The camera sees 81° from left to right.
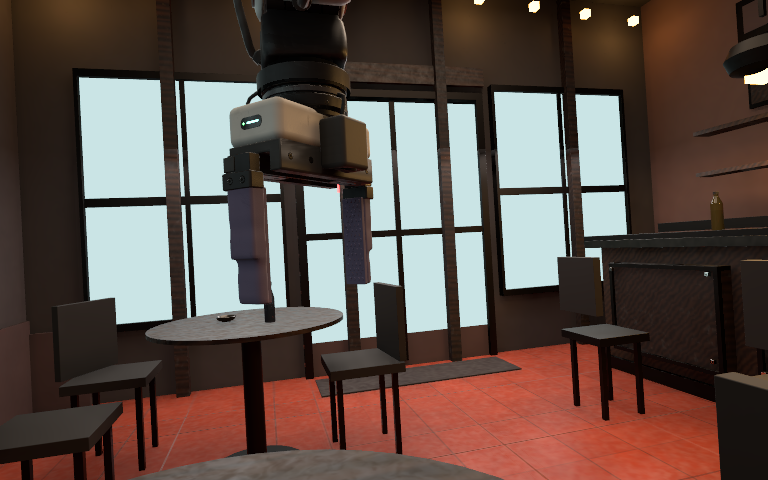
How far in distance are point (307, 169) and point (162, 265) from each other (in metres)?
3.820

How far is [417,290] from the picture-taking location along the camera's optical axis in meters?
4.243

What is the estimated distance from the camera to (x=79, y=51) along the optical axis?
11.860 feet

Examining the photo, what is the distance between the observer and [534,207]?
4582 mm

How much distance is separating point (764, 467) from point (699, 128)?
15.754ft

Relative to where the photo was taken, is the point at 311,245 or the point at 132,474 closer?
the point at 132,474

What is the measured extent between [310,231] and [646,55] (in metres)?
4.160

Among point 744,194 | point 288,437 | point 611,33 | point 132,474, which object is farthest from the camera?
point 611,33

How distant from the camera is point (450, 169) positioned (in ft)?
14.018

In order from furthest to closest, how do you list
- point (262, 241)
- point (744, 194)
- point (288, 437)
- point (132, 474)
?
1. point (744, 194)
2. point (288, 437)
3. point (132, 474)
4. point (262, 241)

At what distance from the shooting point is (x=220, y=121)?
12.583ft

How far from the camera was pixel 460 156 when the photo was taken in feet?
14.400

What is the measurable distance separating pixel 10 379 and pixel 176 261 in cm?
132.6

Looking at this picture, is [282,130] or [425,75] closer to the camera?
[282,130]

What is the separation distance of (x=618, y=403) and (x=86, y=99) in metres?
4.501

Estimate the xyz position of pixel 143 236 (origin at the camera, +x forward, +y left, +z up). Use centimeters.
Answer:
(366.3, 194.2, 2.8)

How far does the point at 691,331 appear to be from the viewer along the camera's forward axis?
296.7cm

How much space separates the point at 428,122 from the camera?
4314 millimetres

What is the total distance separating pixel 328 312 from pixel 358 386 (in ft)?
4.487

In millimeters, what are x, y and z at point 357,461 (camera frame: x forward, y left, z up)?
(741, 43, -362)

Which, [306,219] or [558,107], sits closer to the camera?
[306,219]

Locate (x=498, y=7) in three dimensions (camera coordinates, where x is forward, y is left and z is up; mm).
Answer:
(4580, -1156, 2348)

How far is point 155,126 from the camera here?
12.158ft
